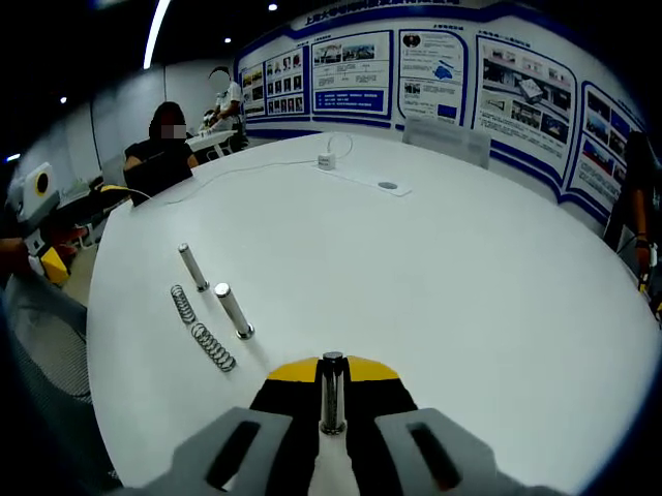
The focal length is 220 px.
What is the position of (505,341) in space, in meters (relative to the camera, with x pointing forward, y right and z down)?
(0.153, 0.168, 0.085)

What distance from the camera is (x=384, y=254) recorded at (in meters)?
0.256

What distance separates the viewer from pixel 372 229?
0.298 meters

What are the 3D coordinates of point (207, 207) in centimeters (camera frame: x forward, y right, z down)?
(36.8, -25.0, -9.5)

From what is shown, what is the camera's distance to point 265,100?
9.579ft

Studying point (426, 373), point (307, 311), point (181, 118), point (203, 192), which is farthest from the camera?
point (181, 118)

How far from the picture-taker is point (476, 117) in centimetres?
129.5

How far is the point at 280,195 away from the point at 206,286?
9.21 inches

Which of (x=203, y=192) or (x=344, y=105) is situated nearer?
(x=203, y=192)

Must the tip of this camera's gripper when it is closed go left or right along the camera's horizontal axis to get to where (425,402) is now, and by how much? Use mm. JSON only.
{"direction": "right", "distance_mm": 63}

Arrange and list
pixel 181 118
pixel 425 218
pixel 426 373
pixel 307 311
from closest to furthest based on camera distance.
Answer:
pixel 426 373
pixel 307 311
pixel 425 218
pixel 181 118

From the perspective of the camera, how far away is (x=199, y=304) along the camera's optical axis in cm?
19.3

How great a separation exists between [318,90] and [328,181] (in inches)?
105.14

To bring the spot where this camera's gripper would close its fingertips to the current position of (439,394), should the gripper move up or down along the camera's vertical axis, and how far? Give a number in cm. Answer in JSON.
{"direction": "down", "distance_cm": 4.4}

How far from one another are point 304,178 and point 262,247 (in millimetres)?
256

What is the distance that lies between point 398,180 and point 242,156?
573 millimetres

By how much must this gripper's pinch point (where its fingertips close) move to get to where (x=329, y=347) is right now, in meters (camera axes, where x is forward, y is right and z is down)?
(0.039, -0.009, 0.013)

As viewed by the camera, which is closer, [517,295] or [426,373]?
[426,373]

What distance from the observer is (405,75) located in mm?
1479

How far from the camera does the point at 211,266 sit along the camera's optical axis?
9.41 inches

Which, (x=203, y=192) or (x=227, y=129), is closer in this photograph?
(x=203, y=192)

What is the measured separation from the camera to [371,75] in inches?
66.54

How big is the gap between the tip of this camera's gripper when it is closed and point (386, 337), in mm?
61

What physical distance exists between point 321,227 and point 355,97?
2.433 meters

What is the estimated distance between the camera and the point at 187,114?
2867mm

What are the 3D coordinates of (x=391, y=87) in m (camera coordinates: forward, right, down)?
(1.652, 0.568, -1.697)

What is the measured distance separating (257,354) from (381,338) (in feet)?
0.342
